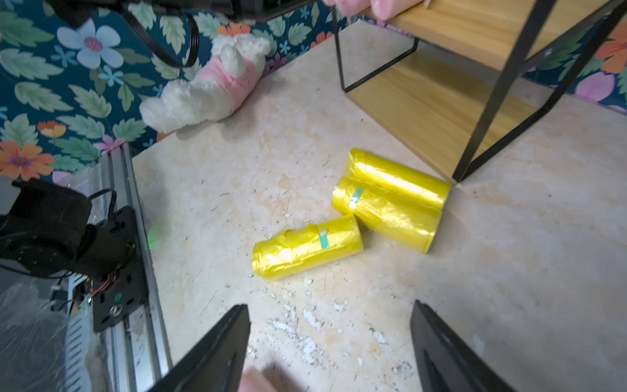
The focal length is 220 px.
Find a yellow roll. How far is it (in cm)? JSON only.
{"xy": [299, 249], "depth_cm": 26.8}
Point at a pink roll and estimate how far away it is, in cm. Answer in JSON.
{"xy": [386, 12], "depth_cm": 25.0}
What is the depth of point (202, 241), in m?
0.357
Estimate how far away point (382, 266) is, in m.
0.286
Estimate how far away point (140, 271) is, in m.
0.339
